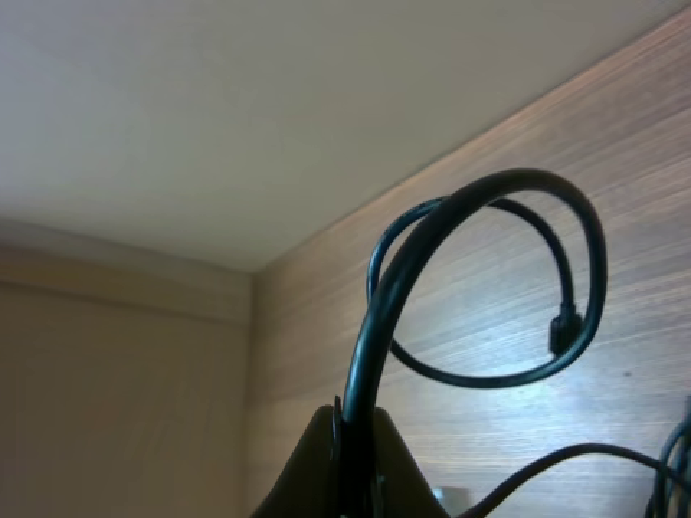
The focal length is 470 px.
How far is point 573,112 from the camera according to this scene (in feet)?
1.567

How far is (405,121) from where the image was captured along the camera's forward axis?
55.8 centimetres

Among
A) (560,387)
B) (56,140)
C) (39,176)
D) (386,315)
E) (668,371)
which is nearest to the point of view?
(386,315)

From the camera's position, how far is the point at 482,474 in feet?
1.551

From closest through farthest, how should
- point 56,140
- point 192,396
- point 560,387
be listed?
point 560,387
point 56,140
point 192,396

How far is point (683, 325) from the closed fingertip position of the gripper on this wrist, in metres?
0.376

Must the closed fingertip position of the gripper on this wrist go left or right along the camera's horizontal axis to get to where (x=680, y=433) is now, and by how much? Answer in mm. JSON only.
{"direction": "right", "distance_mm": 253}

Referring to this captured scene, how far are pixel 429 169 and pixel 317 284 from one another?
0.931 feet

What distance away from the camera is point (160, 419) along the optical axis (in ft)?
2.697

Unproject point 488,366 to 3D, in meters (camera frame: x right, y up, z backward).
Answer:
(0.153, -0.114, -0.494)

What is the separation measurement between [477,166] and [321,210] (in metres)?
0.278

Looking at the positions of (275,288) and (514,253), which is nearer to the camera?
(514,253)

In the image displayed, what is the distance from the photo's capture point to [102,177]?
0.657 metres

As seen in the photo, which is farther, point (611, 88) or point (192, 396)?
point (192, 396)

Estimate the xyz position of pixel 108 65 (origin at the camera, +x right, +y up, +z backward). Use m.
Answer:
(-0.239, 0.195, -0.472)

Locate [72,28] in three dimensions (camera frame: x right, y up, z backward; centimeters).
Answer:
(-25.2, 21.3, -43.1)

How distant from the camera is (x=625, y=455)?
37.3cm

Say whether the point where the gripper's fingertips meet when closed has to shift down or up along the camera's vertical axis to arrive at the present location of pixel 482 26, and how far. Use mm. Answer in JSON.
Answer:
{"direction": "up", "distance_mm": 252}

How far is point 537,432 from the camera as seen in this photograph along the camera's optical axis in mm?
437

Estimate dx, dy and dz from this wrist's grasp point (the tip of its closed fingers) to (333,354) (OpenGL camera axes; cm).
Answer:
(-2.0, -11.3, -62.7)

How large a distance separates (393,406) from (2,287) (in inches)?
25.49

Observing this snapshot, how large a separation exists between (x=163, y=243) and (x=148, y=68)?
444 mm

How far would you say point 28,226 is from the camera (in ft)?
2.573

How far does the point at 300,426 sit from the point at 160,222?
1.340 ft

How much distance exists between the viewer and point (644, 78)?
0.426m

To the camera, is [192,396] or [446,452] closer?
[446,452]

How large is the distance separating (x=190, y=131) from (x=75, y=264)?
1.346ft
